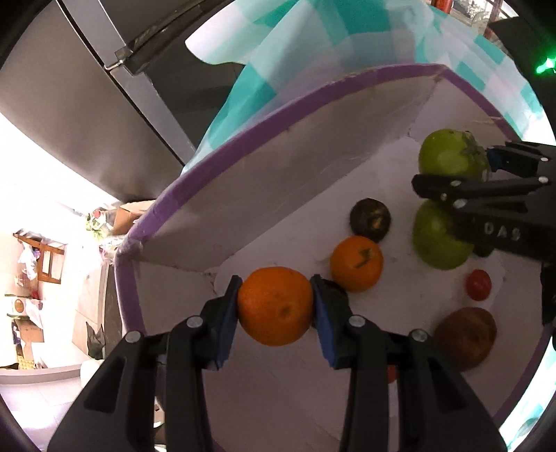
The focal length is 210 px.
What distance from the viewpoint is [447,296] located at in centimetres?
16.2

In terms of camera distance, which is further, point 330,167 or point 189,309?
point 330,167

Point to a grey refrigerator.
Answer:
[87,115]

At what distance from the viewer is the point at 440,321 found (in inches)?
6.15

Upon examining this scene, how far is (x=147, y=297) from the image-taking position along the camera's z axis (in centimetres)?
9.5

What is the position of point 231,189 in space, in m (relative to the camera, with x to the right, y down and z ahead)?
(-0.026, -0.023, 0.120)

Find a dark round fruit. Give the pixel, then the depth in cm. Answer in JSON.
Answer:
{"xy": [370, 220], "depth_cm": 17.1}

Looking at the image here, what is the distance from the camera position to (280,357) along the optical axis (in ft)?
0.545

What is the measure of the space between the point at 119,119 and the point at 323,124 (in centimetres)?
44.0

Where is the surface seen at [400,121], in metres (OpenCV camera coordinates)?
(0.129, -0.112, 0.176)

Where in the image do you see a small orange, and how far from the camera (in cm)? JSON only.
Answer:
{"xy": [356, 263], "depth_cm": 14.7}

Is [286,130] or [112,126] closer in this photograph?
[286,130]

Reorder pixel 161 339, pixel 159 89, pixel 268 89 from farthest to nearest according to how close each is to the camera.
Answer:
pixel 159 89 > pixel 268 89 > pixel 161 339

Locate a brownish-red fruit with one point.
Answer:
(466, 339)

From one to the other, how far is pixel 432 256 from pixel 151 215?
0.663 ft

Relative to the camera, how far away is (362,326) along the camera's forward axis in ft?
0.228

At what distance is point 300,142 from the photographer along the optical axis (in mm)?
126

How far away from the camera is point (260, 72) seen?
0.333 feet

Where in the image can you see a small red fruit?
[479,285]

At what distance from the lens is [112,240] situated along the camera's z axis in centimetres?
74.5

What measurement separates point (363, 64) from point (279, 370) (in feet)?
0.853

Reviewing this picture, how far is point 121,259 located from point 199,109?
453 millimetres
